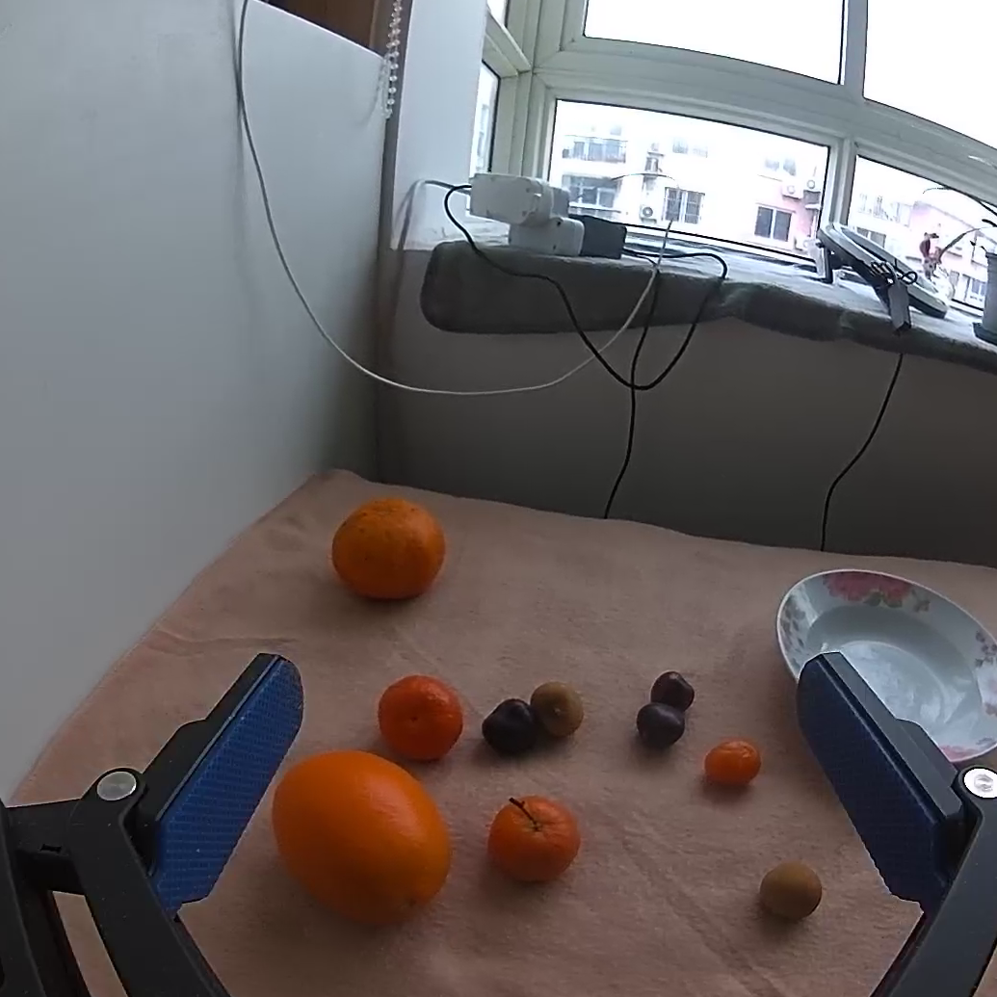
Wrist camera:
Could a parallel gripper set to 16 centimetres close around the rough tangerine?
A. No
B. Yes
B
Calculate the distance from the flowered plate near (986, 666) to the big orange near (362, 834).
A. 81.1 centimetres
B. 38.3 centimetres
B
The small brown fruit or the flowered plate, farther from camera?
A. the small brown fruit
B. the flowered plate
B
